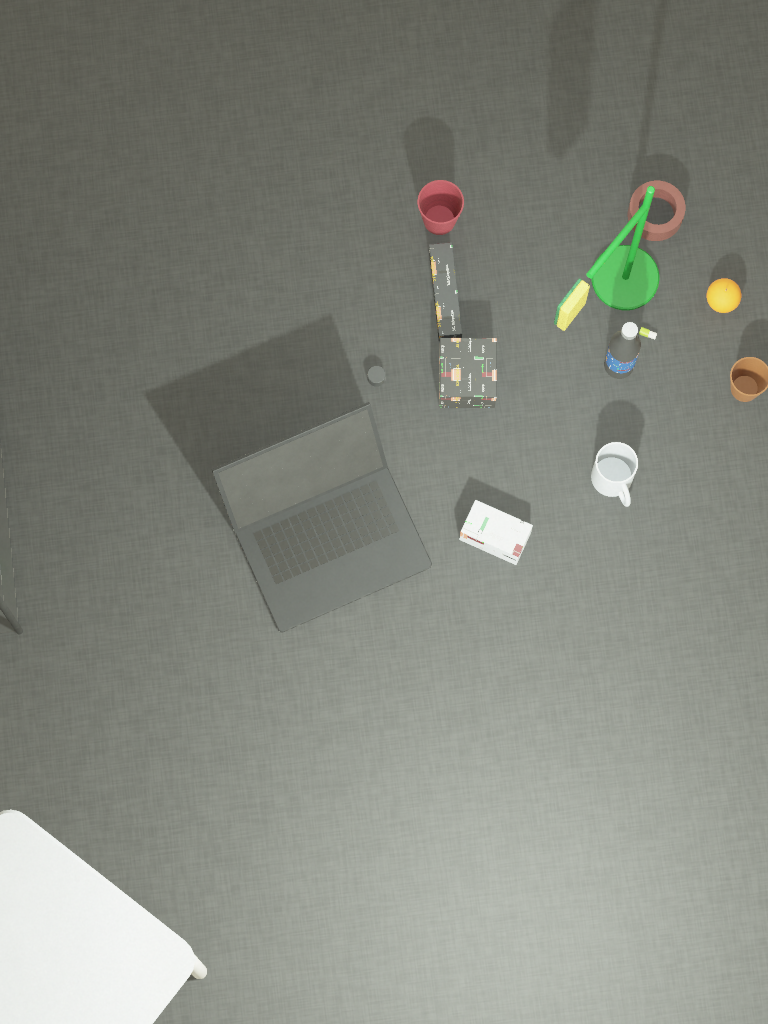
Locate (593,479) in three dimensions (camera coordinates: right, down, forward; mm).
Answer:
(410, -64, 5221)

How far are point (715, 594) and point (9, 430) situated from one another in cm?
142.4

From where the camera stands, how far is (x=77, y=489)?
524.0cm

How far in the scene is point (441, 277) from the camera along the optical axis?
530.6cm

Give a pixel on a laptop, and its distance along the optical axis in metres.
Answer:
(321, 518), 5.215 metres

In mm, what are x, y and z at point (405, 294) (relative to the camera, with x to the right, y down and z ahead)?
(43, -435, 5337)

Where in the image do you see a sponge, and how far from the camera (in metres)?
[571, 304], 4.922 metres

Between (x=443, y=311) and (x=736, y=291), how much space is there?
582 millimetres

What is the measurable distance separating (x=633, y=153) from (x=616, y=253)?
0.223 metres

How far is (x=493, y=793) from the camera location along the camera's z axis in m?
5.104

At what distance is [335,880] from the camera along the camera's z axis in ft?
16.615

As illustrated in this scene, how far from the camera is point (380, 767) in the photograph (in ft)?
16.781

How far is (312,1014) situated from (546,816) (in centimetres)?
58.0

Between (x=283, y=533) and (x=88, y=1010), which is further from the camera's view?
(x=283, y=533)

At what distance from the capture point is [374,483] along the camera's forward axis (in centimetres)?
523.2

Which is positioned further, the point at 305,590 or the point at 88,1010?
the point at 305,590

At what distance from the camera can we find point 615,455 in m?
5.240

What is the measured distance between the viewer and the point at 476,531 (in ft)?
16.893
